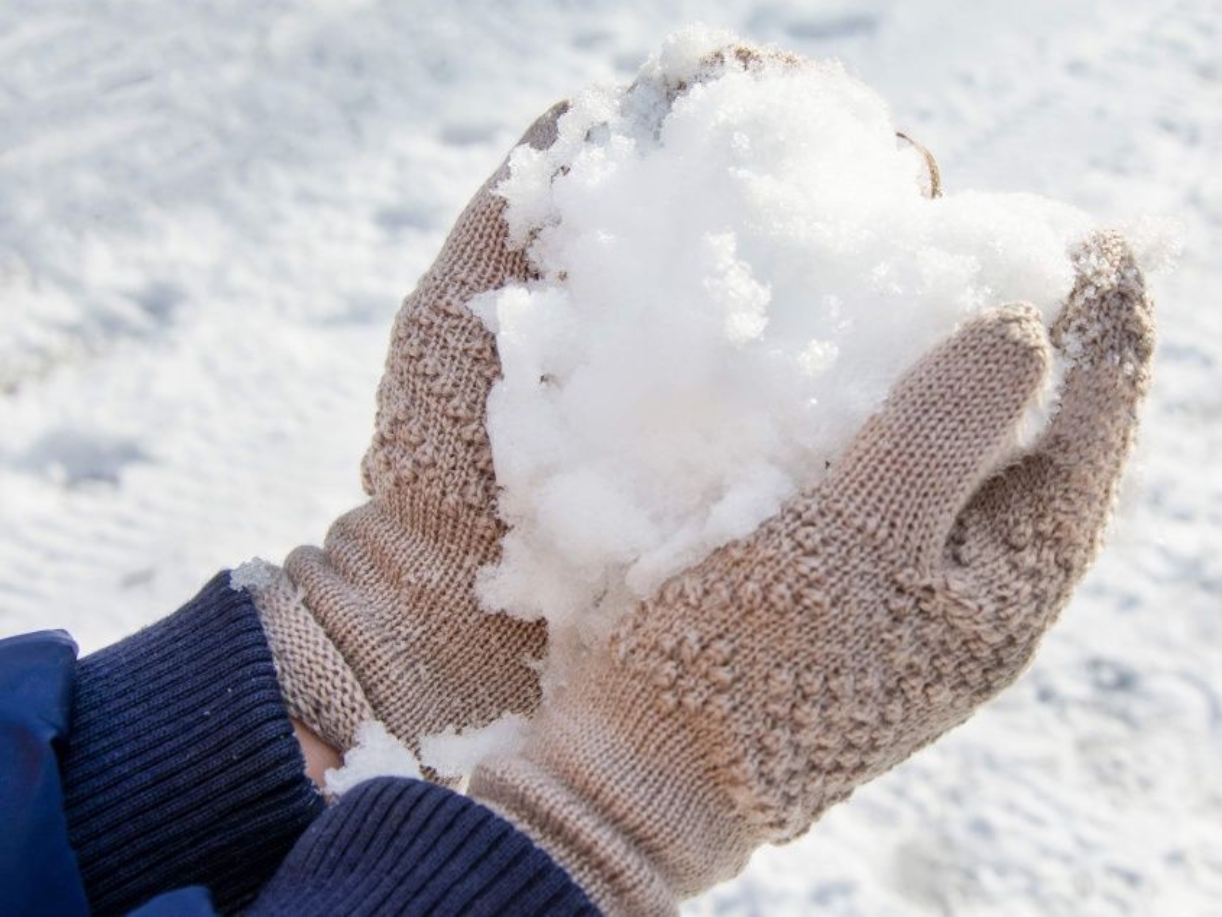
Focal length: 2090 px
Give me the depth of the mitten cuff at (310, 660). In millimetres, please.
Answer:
604
